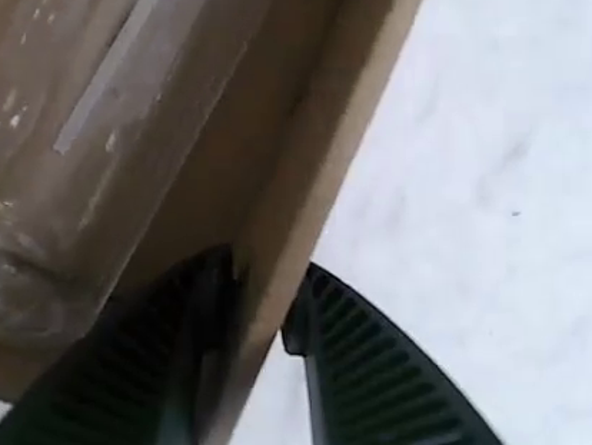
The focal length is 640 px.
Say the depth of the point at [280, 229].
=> Approximately 11.8cm.
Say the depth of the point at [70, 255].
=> Approximately 14.3cm.
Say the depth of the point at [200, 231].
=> Approximately 15.1cm.
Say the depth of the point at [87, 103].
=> Approximately 13.5cm.
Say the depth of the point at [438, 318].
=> Approximately 16.0cm.
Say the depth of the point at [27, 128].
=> Approximately 13.5cm.
